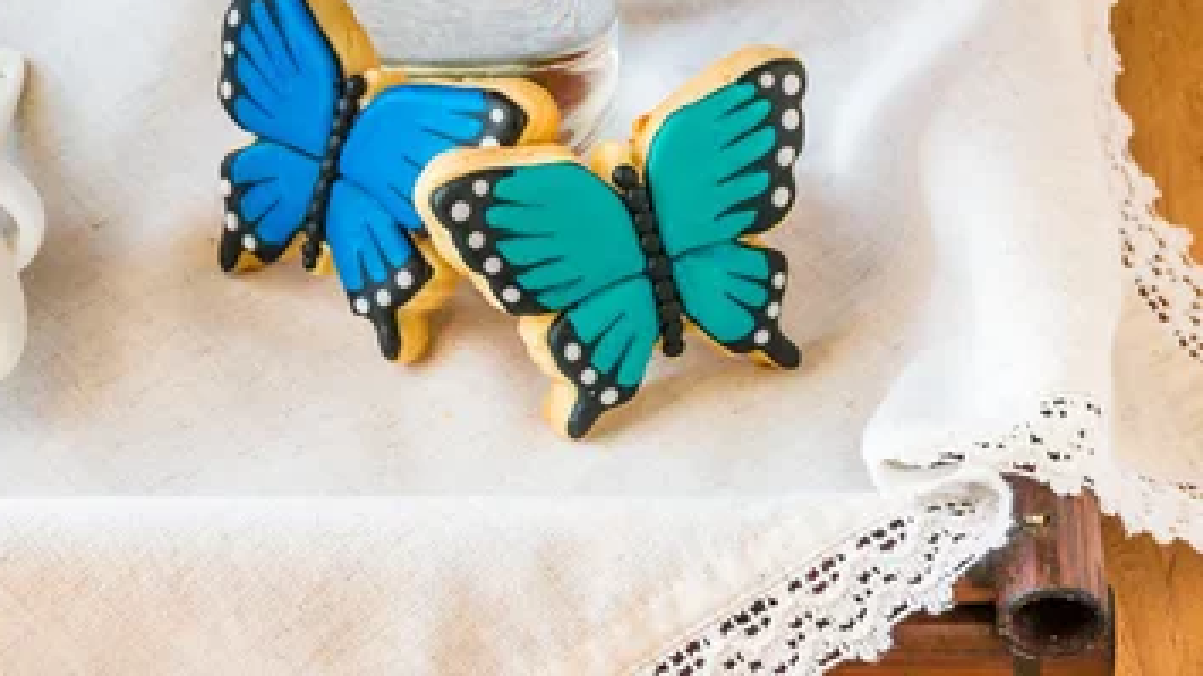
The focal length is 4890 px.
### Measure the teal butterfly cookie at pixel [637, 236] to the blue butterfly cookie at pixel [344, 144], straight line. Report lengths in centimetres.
About 6.1 cm

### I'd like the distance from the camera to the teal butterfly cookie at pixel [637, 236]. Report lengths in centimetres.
About 91.3 cm

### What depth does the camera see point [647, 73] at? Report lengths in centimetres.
About 100.9 cm

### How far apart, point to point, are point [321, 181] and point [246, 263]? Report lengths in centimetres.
About 3.1 cm

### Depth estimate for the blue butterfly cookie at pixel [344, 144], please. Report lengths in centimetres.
About 93.8 cm

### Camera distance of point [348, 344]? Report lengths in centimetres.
About 95.1 cm

